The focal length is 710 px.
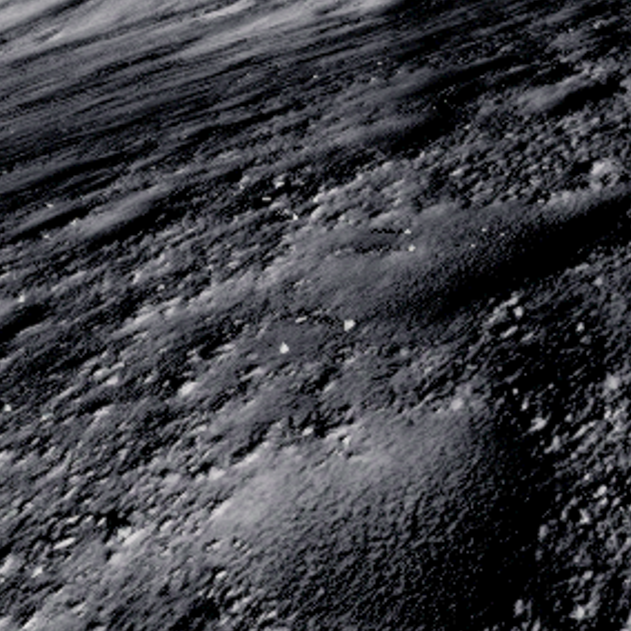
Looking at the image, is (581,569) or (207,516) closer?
(581,569)

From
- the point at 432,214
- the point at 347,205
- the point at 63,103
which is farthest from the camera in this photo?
the point at 63,103

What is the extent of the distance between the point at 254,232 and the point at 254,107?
14.1 feet

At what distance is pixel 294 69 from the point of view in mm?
10798

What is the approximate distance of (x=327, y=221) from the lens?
408 cm

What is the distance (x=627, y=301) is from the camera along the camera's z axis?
2.44 meters

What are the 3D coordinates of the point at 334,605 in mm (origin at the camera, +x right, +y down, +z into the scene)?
(53, 701, 1735)

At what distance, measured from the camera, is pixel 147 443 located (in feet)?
8.43

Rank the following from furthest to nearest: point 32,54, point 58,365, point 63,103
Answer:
point 32,54, point 63,103, point 58,365

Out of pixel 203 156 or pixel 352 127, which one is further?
pixel 203 156

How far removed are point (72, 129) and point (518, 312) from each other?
32.6ft

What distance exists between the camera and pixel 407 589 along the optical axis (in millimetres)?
1704

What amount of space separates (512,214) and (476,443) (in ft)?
5.52

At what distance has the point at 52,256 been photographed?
496 cm

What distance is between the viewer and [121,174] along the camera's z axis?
6.78 m

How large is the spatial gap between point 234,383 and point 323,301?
0.63 m

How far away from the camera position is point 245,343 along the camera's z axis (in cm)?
303

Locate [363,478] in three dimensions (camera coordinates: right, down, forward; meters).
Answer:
(0.15, 0.48, 2.08)

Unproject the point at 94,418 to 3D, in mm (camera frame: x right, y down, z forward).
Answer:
(-839, 395, 2826)

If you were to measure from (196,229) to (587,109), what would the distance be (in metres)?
2.68

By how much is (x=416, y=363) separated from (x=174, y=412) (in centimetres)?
92

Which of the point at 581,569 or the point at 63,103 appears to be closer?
the point at 581,569

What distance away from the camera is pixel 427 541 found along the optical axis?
1810mm
